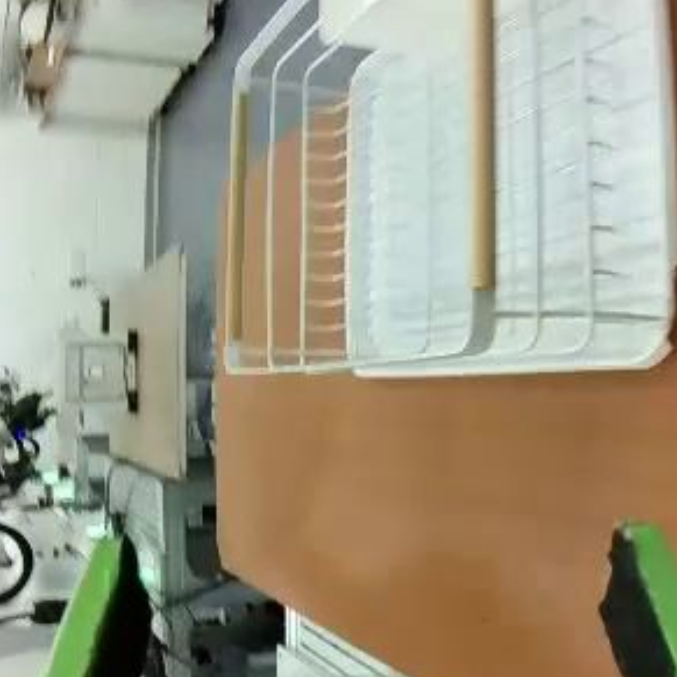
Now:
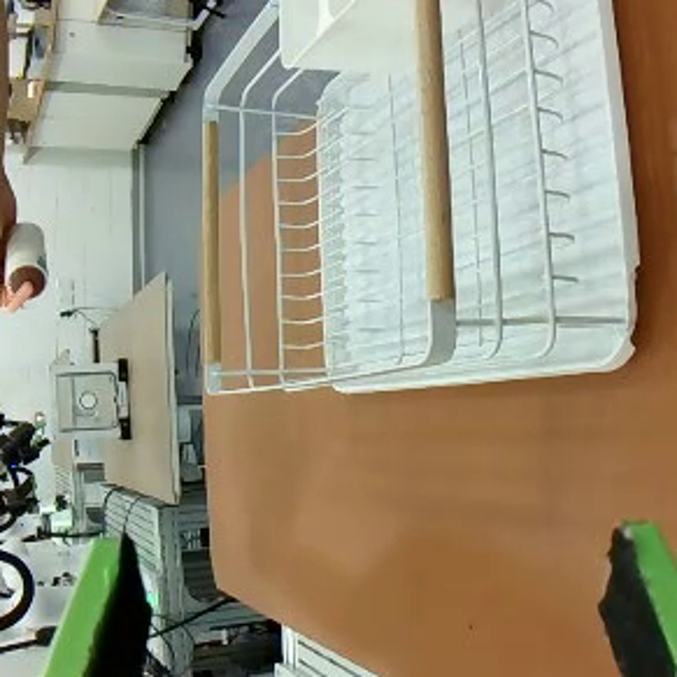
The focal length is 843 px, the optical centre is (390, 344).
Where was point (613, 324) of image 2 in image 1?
[650, 321]
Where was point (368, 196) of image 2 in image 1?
[398, 178]
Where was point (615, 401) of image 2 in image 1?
[648, 399]
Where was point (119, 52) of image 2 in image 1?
[142, 21]
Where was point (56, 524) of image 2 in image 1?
[59, 494]
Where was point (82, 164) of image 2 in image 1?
[99, 133]
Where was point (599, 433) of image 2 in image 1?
[630, 431]
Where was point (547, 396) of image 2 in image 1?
[578, 390]
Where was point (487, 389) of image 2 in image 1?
[515, 380]
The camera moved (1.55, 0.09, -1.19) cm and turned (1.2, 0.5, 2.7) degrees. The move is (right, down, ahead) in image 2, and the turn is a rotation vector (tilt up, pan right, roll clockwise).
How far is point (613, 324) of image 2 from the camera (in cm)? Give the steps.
Same point in image 1: (650, 321)
Lens distortion: too large to triangulate
Depth by eye ≈ 49.5 cm
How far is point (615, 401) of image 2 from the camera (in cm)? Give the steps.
Same point in image 1: (648, 399)
Lens distortion: too large to triangulate
Depth by eye ≈ 50.3 cm
